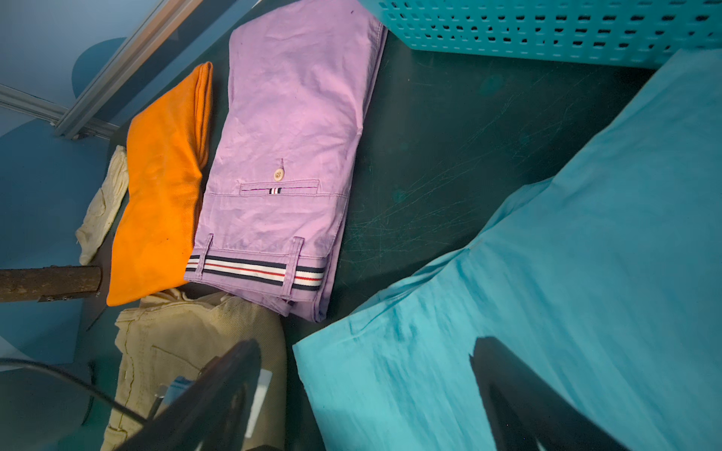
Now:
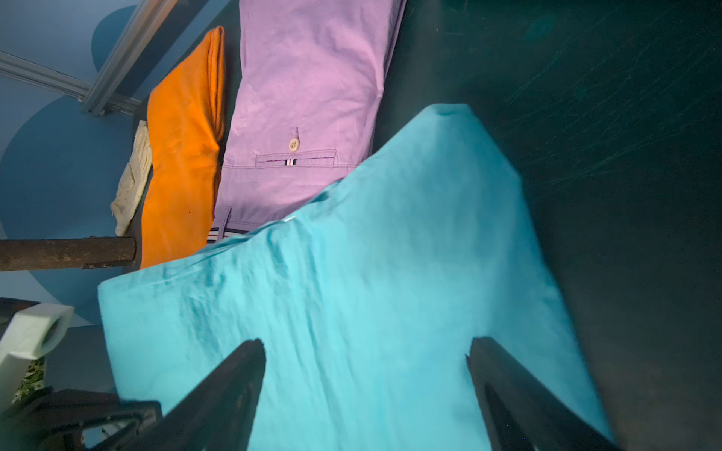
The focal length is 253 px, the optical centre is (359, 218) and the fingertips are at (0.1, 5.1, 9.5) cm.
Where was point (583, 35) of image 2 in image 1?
[524, 92]
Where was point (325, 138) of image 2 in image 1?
[309, 170]
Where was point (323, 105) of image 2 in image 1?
[307, 139]
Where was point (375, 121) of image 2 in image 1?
[355, 155]
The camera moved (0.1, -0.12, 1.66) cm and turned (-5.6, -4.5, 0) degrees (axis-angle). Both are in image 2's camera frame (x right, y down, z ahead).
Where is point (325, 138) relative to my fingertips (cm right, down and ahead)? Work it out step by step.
Same point in image 1: (309, 170)
Lens distortion: small
Without the rotation = (309, 170) rotated by (5.6, 4.5, 0) degrees = (328, 145)
Shift in y = 145 - 138 = 7 px, too small to triangulate
Estimated depth ~ 23.8 cm
Right of the camera ~ -3.2 cm
Down from the camera ~ -7.0 cm
From the fingertips = (right, down, depth) - fingertips = (-3.2, -7.0, 23.8) - (0.1, 5.1, 9.5) = (-3.3, -12.1, 14.3) cm
Is that point where the fingertips would close? no
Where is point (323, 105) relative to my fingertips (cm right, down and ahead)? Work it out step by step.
Same point in image 1: (307, 139)
Lens distortion: small
Without the rotation = (307, 139) rotated by (5.6, 4.5, 0) degrees = (326, 112)
Shift in y = 112 - 105 = 7 px, too small to triangulate
Estimated depth ~ 24.6 cm
Right of the camera ~ -3.5 cm
Down from the camera ~ -10.3 cm
From the fingertips = (right, down, depth) - fingertips = (-3.5, -10.3, 24.6) - (0.1, 5.1, 9.5) = (-3.6, -15.4, 15.1) cm
Is that point where the fingertips would close? no
